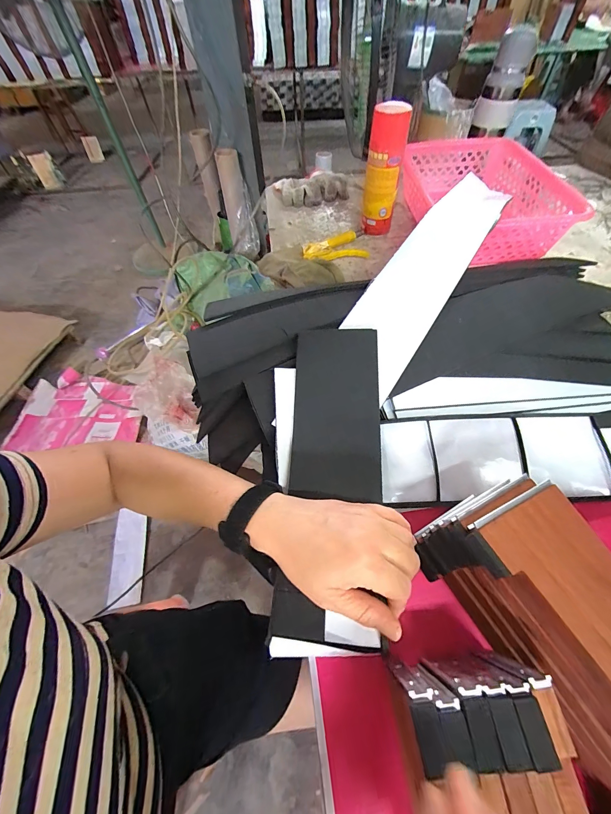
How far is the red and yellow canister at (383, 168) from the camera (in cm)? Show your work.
Edge pixels: (394, 100), (372, 235)
Physical size ≈ 26.0 cm
Size in the image = √((394 − 372)² + (235 − 100)²) = 137 px
Focal length ≈ 310 px
Depth = focal length × physical size ÷ size in the image = 310 × 26.0 ÷ 137 = 58.8 cm
